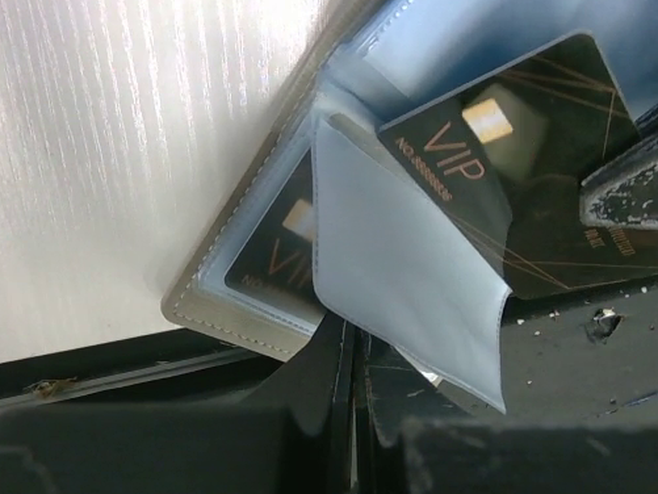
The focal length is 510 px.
foreground pick, the surface at (251,222) vs the surface at (532,305) = The surface at (251,222)
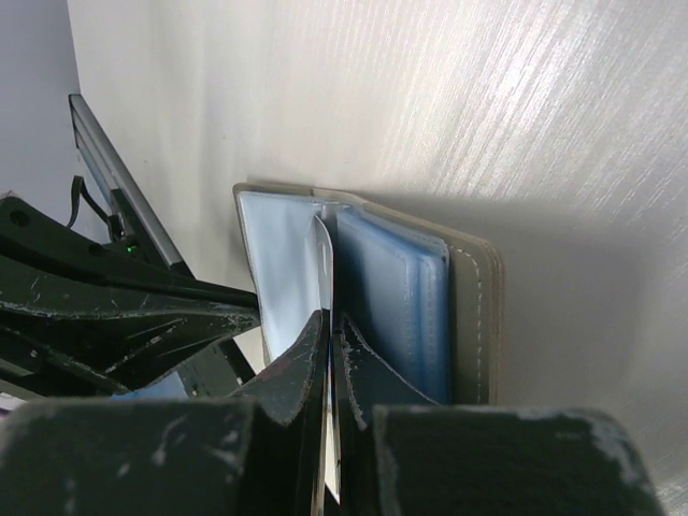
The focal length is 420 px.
foreground pick, the surface at (123,63) vs the surface at (201,67) = The surface at (201,67)
